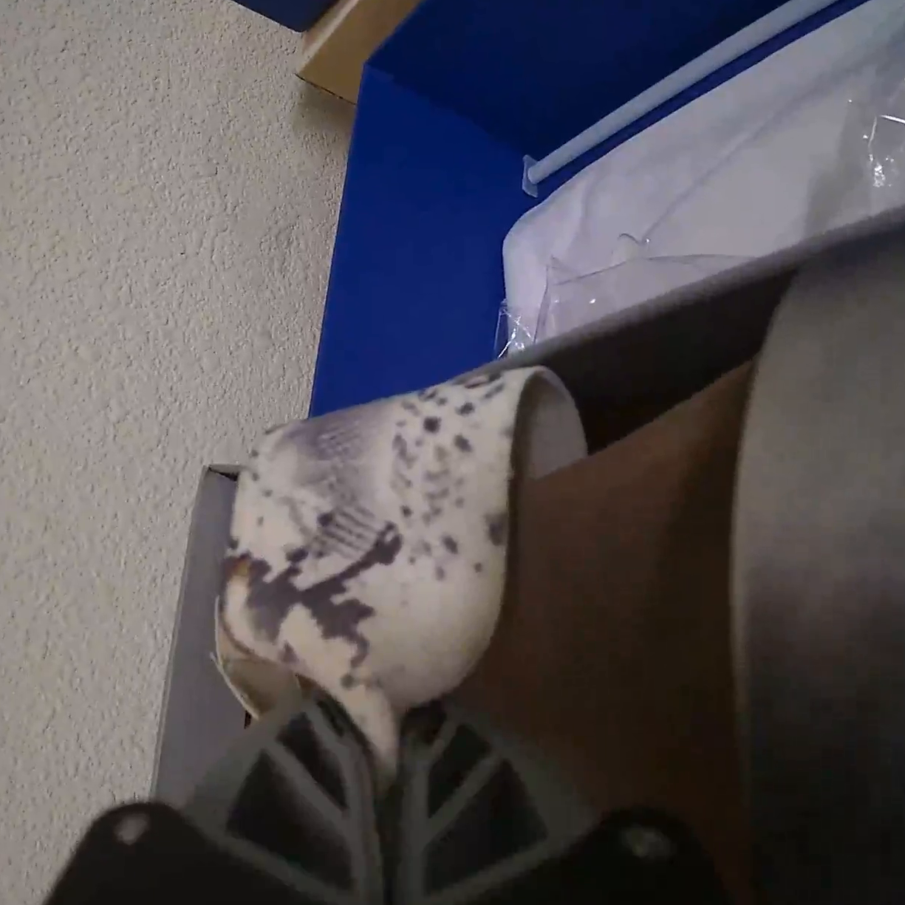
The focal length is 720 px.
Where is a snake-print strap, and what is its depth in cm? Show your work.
Pixel: (360, 556)
Edge pixels: (244, 465), (504, 594)
Size in pixels = sqrt((504 - 244)^2 + (594 - 465)^2) = 290 px
Actual size: about 4.6 cm
Depth = focal length * actual size / size in pixels = 720 * 4.6 / 290 = 11.4 cm
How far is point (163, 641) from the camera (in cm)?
27.3
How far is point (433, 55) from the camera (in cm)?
25.3
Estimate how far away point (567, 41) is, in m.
0.235
